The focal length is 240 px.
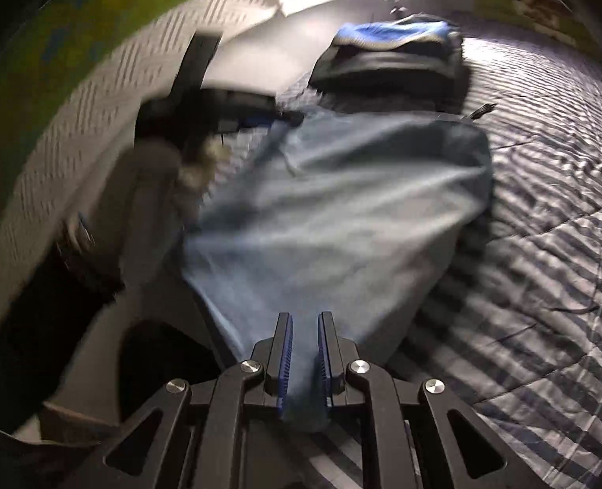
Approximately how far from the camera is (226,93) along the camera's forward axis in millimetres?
180

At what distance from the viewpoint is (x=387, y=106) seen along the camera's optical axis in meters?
0.305

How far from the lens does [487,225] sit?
0.150m

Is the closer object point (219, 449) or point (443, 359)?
point (219, 449)

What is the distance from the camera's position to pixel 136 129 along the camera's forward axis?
155mm

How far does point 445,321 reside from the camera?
13.5cm

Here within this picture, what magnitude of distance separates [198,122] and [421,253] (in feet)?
0.680

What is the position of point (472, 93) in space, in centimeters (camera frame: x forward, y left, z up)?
(23.9, -25.3, 23.2)

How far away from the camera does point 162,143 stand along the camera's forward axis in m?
0.174

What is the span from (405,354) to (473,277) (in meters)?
0.074

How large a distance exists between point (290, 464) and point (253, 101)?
1.000ft

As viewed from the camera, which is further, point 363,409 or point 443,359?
point 443,359

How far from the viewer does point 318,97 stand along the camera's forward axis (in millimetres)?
437

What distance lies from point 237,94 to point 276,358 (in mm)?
215

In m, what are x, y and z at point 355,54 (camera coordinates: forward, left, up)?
(0.304, -0.089, 0.318)

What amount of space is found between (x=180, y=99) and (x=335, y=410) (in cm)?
24.1

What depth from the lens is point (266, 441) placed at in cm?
13.7

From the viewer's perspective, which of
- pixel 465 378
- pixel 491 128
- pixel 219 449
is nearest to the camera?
pixel 219 449

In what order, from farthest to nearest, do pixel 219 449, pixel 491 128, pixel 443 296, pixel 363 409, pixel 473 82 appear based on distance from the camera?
pixel 473 82 → pixel 491 128 → pixel 443 296 → pixel 363 409 → pixel 219 449

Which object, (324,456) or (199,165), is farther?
(199,165)

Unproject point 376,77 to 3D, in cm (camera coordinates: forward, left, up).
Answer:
(28.3, -10.9, 25.0)

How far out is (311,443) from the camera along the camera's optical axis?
125mm

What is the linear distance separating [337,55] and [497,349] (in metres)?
0.462
